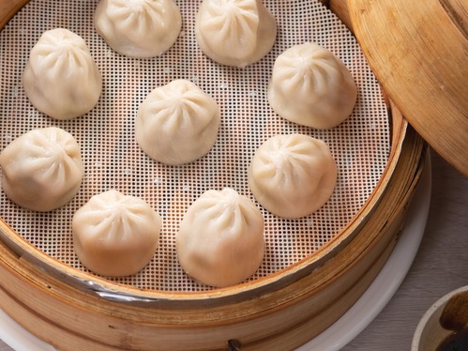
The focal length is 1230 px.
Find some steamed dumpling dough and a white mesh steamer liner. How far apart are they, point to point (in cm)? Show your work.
Steamed dumpling dough: at (221, 238), depth ≈ 61.7 cm
White mesh steamer liner: at (142, 77), depth ≈ 69.4 cm
Gap in the image plane ≈ 9.5 cm
Depth gap = 69.4 - 61.7 = 7.7 cm
Straight-line distance = √(gap in the image plane² + depth gap²) = √(9.5² + 7.7²) = 12.2 cm
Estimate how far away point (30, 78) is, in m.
0.68
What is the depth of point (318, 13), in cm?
70.7
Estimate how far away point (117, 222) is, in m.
0.62
